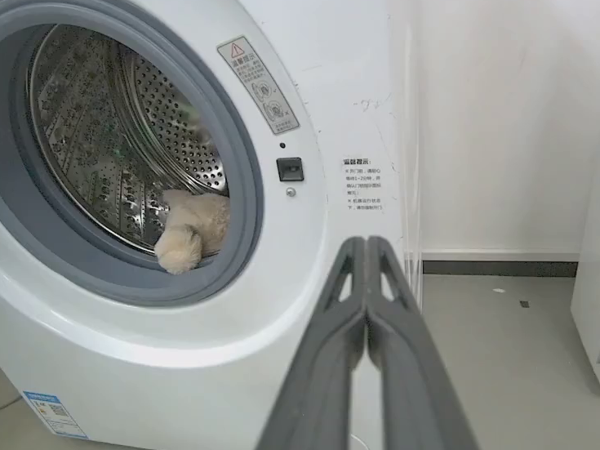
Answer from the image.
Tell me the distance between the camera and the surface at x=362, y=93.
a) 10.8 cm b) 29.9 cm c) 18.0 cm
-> b)
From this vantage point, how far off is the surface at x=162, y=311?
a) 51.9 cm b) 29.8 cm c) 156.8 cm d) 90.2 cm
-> a)
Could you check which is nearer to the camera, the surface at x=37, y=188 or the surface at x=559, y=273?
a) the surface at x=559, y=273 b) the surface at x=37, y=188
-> b)
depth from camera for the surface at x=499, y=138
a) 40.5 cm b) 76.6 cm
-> b)
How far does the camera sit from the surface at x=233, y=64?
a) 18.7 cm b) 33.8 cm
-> b)
